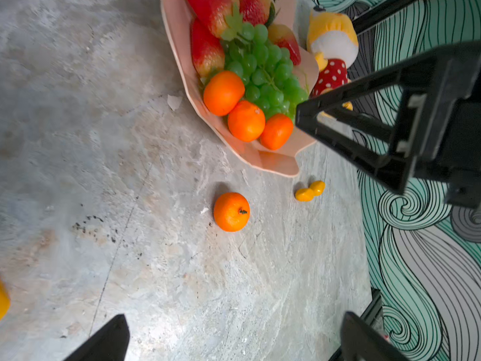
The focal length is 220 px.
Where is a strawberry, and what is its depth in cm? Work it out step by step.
Pixel: (208, 54)
Edge pixels: (191, 52), (218, 39)
Apparent span = √((218 - 191)² + (52 - 39)²) = 30 px
Real span ≈ 2.9 cm
Depth = focal length × real span / apparent span = 220 × 2.9 / 30 = 21.3 cm
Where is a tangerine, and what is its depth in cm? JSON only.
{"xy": [223, 92], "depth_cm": 21.2}
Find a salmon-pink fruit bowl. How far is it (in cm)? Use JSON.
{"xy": [276, 161], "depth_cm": 26.6}
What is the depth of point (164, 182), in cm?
21.7
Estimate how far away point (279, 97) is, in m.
0.272
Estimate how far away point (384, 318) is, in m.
0.664
